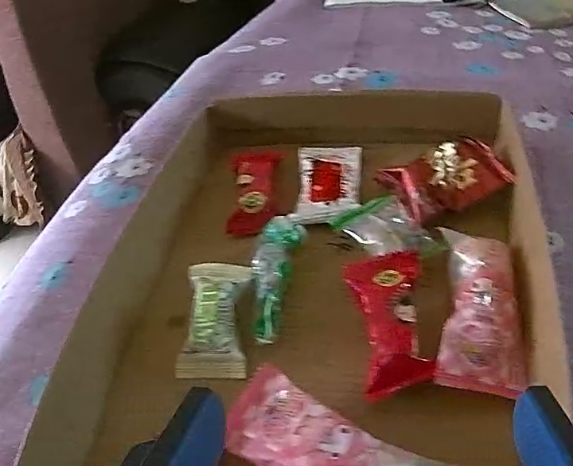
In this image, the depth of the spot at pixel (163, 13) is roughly 141.8cm.
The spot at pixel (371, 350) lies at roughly 21.1cm from the camera.
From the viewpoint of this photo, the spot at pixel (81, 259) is 29.4cm away.
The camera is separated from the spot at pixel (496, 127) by 28.8cm.
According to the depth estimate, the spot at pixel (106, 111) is 141.5cm from the camera.
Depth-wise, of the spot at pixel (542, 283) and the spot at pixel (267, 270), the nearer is the spot at pixel (542, 283).
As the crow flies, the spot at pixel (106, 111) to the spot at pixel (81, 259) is 126.2cm.
